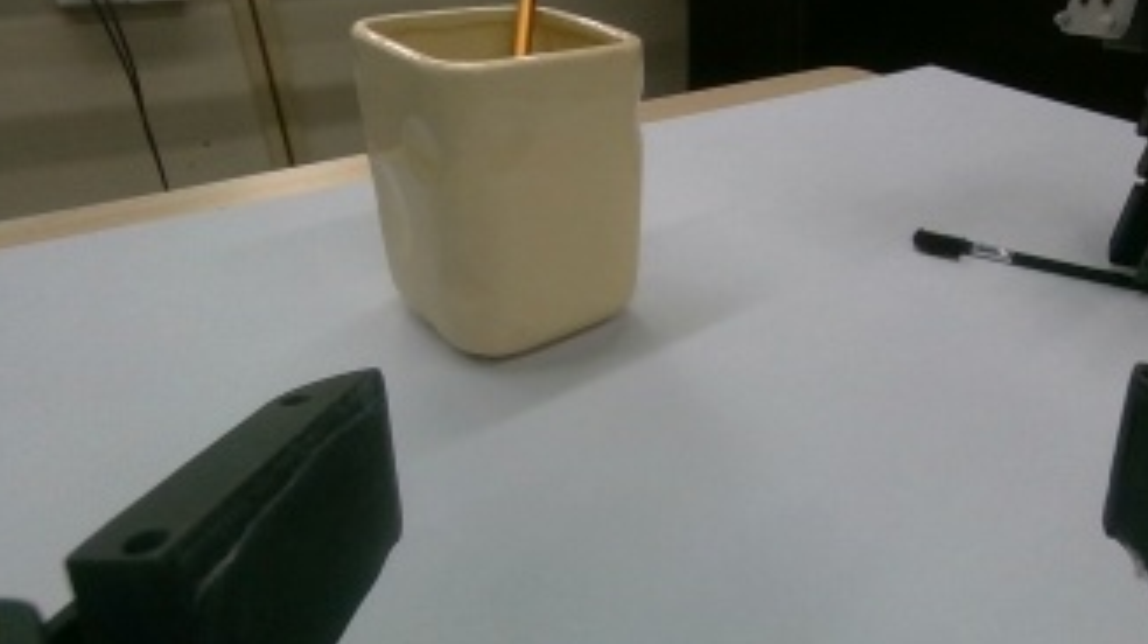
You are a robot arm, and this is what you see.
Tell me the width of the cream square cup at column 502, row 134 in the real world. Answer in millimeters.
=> Roughly 94 millimeters.
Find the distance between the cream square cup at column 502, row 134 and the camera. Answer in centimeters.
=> Roughly 23.6 centimeters.
